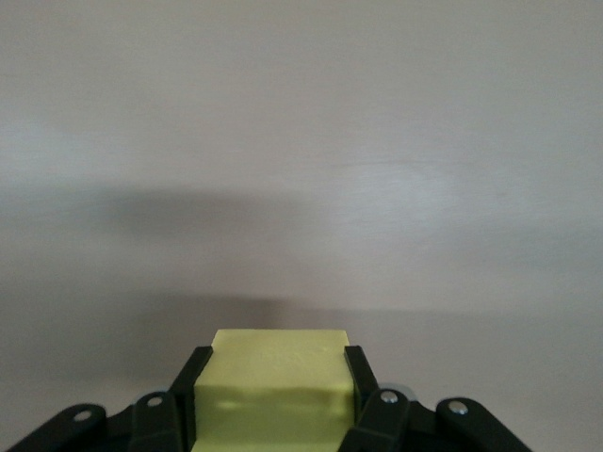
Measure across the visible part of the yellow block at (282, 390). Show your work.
True size ≈ 5.4 cm
Edge pixels: (195, 390), (352, 390)
Size in the image = 352 - 195 = 157 px
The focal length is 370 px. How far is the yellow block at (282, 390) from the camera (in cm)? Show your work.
Depth = focal length · true size / size in the image = 370 · 5.4 / 157 = 12.7 cm
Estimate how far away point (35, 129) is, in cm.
23.6
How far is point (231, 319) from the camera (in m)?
0.249
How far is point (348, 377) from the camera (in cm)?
13.0
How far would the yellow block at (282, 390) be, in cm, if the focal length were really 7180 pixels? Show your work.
Depth = focal length · true size / size in the image = 7180 · 5.4 / 157 = 247.0 cm
